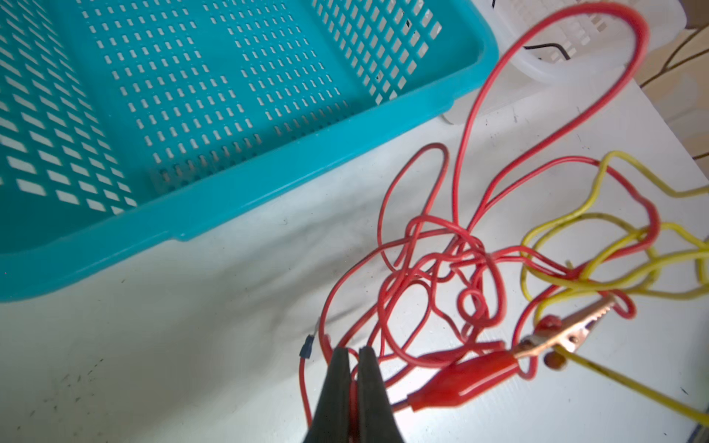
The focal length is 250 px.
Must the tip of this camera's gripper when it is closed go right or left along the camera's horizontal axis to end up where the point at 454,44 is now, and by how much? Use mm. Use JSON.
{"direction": "right", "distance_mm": 67}

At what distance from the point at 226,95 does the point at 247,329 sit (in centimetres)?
17.9

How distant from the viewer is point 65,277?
0.234ft

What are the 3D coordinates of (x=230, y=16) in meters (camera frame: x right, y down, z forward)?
(-0.119, -0.184, 0.237)

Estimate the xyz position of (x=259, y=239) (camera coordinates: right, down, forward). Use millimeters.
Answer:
(-72, 13, 187)

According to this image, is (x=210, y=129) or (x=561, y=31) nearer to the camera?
(x=210, y=129)

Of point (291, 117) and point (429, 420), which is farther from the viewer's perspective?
point (291, 117)

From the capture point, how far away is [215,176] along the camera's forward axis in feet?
0.291

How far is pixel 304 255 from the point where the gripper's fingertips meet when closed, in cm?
10.8

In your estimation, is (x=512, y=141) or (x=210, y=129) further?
(x=512, y=141)

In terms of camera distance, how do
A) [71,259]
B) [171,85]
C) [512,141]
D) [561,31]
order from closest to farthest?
[71,259] → [171,85] → [512,141] → [561,31]

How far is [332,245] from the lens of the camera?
7.85 inches

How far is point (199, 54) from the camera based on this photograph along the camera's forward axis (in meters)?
0.217

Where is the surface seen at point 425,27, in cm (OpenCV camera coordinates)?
(5.0, -12.7, 17.3)

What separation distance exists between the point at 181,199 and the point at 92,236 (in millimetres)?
25

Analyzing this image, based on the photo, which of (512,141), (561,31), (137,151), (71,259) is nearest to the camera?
(71,259)

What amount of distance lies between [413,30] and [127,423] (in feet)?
0.977

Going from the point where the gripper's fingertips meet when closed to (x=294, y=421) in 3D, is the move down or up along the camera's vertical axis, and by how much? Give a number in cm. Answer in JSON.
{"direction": "down", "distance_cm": 7.1}

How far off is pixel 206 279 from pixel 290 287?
0.186 ft

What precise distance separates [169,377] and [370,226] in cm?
16.5

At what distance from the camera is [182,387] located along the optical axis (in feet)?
0.498

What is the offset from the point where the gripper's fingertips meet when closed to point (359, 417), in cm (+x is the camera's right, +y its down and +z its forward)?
(0.2, -0.3, -3.0)

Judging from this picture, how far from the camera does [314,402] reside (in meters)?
0.167

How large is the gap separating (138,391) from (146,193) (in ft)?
0.381

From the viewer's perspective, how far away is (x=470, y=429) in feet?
0.610

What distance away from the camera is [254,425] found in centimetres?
15.6

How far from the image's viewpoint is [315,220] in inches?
7.93
